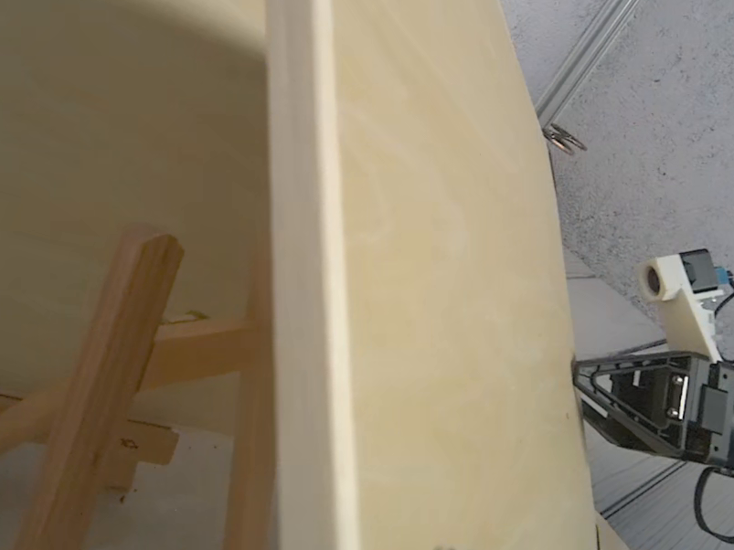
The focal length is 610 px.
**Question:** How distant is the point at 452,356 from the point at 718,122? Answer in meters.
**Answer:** 0.885 meters

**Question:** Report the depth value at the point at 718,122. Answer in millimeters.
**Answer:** 834 millimeters

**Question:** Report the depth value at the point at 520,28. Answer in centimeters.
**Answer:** 81.9 centimeters

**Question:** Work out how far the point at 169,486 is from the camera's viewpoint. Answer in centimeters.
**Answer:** 44.4 centimeters

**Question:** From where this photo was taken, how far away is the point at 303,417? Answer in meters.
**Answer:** 0.067 meters

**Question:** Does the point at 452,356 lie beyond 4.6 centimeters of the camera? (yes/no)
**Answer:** yes

